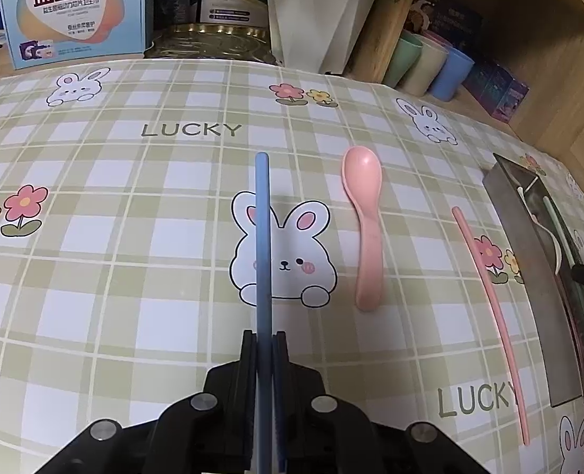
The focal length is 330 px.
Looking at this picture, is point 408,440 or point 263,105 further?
point 263,105

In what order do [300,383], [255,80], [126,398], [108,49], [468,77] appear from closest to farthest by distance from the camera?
1. [300,383]
2. [126,398]
3. [255,80]
4. [108,49]
5. [468,77]

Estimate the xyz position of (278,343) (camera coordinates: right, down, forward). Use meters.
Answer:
(-0.004, 0.038, 0.113)

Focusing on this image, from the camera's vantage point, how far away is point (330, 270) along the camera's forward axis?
221 mm

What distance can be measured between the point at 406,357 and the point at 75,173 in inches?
11.28

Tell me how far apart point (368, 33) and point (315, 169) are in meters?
0.310

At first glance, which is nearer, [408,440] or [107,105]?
[408,440]

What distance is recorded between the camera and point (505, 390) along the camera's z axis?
192mm

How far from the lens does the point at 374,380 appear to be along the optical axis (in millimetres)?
179

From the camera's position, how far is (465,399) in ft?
0.597

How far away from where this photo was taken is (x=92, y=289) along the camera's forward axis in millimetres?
171

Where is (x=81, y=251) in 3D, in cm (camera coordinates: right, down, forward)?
(-13.9, 0.8, 18.4)

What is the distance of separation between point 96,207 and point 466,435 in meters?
0.307

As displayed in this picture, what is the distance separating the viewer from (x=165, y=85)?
0.327 metres

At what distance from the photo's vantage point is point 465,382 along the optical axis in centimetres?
19.0

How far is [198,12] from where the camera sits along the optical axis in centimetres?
54.5

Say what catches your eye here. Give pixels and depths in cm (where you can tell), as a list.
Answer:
- gold tray (207, 39): 50.0 cm
- blue chopstick (261, 233)
- white flower pot (318, 16): 36.9 cm
- pink spoon (364, 222): 24.2 cm
- pink chopstick (497, 311): 22.9 cm

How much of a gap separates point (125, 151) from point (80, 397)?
0.659 feet
